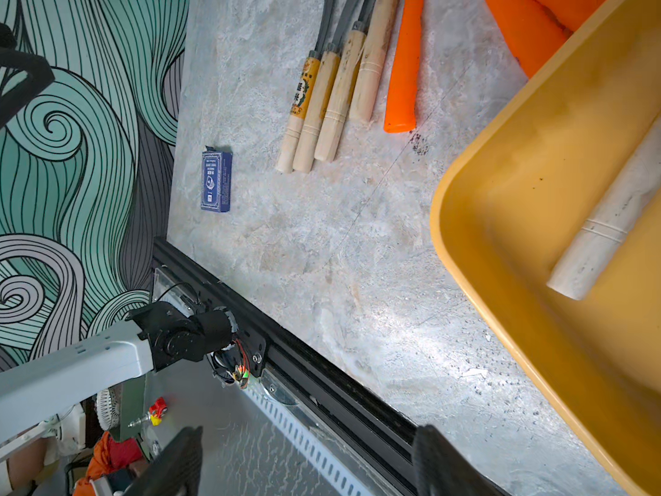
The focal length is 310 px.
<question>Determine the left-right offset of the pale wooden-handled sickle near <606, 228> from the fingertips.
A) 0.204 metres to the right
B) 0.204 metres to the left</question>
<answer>A)</answer>
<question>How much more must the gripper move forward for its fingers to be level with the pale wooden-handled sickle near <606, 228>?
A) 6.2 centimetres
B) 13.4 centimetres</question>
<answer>B)</answer>
